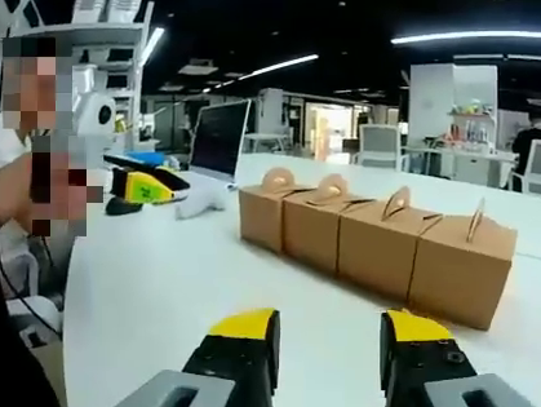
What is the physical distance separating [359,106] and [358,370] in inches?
212.28

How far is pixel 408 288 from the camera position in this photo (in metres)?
0.250

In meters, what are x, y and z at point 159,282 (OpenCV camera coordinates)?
(-0.145, 0.100, 0.318)

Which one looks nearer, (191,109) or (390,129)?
(390,129)

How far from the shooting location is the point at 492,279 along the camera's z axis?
0.570 feet

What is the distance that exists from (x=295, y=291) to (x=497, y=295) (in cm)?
21.6

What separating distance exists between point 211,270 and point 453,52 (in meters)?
5.243

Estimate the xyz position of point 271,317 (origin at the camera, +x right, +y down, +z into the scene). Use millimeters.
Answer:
(-1, 46, 105)

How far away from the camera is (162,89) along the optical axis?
521.6 cm

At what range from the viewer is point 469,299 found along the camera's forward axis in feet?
0.637

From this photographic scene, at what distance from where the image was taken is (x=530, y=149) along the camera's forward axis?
150.1 centimetres

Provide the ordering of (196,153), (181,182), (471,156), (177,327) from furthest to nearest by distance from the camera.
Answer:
1. (471,156)
2. (196,153)
3. (181,182)
4. (177,327)

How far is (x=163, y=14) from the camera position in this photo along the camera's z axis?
120.83 inches

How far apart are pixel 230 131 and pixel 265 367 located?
2.625 ft

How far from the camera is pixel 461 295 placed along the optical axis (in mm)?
201

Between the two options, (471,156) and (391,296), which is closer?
(391,296)

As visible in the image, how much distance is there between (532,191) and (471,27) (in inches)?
97.43

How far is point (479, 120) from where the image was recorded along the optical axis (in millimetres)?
2754

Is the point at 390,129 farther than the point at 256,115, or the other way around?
the point at 256,115

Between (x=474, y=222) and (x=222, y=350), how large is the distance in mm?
258

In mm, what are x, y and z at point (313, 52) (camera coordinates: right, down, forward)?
(694, -2836, 4523)

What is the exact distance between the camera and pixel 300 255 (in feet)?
1.223

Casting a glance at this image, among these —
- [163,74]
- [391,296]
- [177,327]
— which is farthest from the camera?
[163,74]
